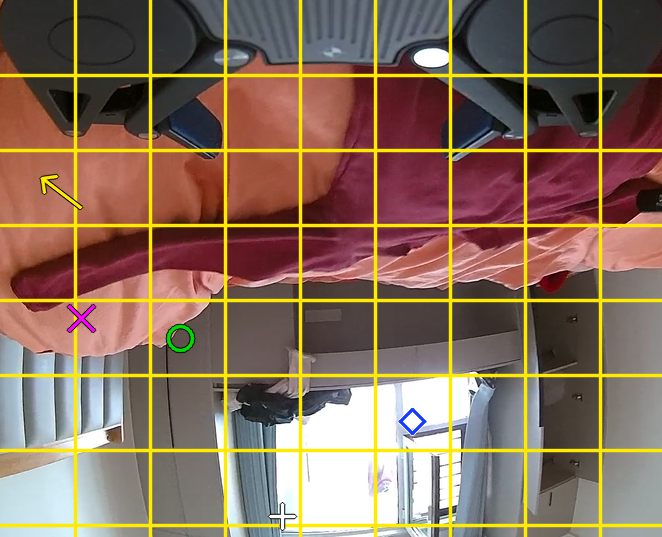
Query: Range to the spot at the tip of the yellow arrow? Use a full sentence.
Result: The spot at the tip of the yellow arrow lies at roughly 0.22 meters from the camera.
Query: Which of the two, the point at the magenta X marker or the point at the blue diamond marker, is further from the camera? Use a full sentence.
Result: Looking at the point at the magenta X marker and the point at the blue diamond marker, the one further back is the point at the blue diamond marker.
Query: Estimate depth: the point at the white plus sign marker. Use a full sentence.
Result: Along the camera's viewing axis, the point at the white plus sign marker is 2.28 meters out.
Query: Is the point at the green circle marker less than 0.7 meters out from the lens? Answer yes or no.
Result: no
